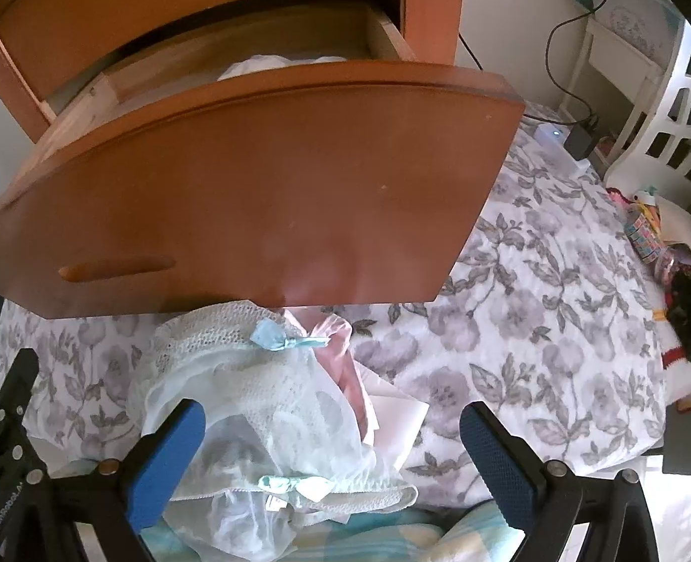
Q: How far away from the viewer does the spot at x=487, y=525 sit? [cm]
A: 15.9
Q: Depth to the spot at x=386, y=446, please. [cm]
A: 23.8
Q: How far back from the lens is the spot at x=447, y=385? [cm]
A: 28.4
